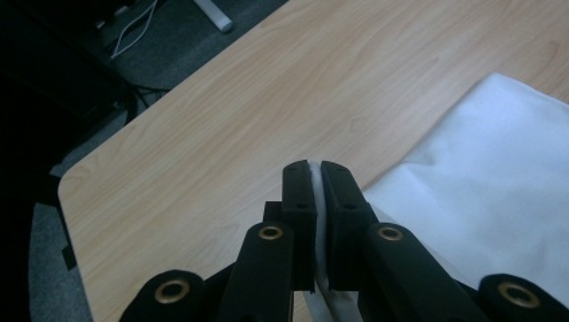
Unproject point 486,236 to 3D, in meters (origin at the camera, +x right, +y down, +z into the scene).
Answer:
(0.131, 0.049, 0.187)

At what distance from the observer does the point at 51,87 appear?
41.57 inches

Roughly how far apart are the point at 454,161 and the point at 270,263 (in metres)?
0.192

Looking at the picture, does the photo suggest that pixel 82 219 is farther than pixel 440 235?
Yes

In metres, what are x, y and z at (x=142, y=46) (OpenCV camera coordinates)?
(-0.761, -0.619, 1.556)

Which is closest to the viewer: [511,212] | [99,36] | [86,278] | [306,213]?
[306,213]

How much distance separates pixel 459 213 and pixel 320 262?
0.158 metres

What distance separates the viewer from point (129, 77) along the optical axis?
1493mm

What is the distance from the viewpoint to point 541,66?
25.1 centimetres

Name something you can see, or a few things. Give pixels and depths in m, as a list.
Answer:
- white cloth (495, 181): 0.191 m

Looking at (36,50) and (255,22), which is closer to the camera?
(36,50)

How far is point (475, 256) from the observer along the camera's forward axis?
0.190 m

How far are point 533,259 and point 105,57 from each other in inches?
73.85

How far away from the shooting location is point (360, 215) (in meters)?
0.073

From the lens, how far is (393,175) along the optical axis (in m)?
0.224

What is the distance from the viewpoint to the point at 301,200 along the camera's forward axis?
8.1 cm

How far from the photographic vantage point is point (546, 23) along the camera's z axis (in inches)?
10.42

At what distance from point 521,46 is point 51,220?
5.403ft
